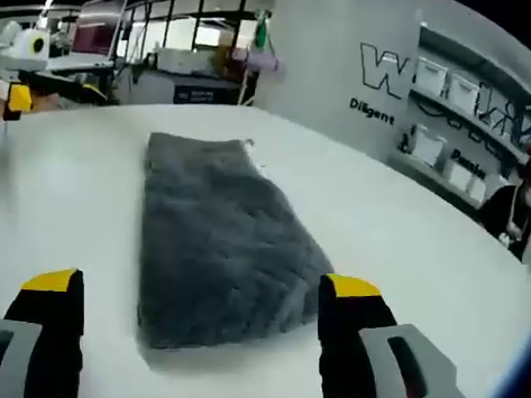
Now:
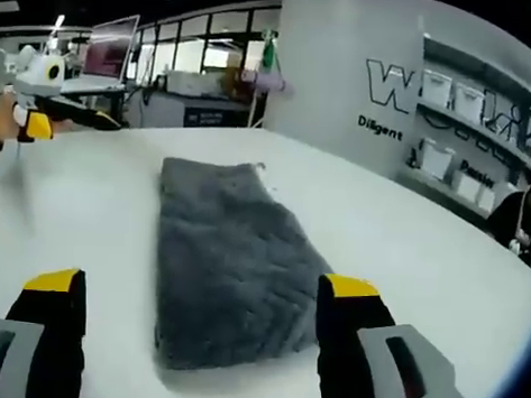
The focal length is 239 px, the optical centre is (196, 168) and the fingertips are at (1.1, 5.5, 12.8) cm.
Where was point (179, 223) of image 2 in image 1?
[165, 198]
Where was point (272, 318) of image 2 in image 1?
[257, 296]
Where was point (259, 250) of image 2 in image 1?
[247, 227]
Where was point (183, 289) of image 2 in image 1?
[167, 266]
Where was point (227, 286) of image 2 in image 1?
[213, 264]
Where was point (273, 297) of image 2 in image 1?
[260, 275]
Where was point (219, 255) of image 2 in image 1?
[206, 231]
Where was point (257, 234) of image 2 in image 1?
[246, 211]
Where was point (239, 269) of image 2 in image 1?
[226, 246]
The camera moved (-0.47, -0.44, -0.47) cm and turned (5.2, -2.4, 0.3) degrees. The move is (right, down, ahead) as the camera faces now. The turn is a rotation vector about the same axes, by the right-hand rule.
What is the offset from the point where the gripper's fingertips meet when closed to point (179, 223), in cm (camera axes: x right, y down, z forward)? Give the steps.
Same point in image 1: (165, 198)
Lens distortion: small
With the camera's turn undone = (165, 198) rotated by (-5.2, 2.4, -0.3) degrees = (175, 220)
Shift in x = 175 - 179 = -4 px, too small to triangulate
Estimated depth ≈ 25.8 cm
Right of the camera ≈ -1.9 cm
Down from the camera ≈ 6.1 cm
Offset = (right, down, depth) - fingertips = (-1.9, 6.1, 25.8) - (1.1, 5.5, 12.8) = (-3.0, 0.6, 13.0) cm
Between the fingers? no
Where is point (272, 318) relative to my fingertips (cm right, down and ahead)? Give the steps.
Same point in image 1: (257, 296)
Lens distortion: too large to triangulate
Estimated depth ≈ 15.4 cm
Right of the camera ≈ 5.9 cm
Down from the camera ≈ 11.9 cm
Offset = (right, down, depth) - fingertips = (5.9, 11.9, 15.4) - (1.1, 5.5, 12.8) = (4.8, 6.4, 2.6) cm
Between the fingers? no
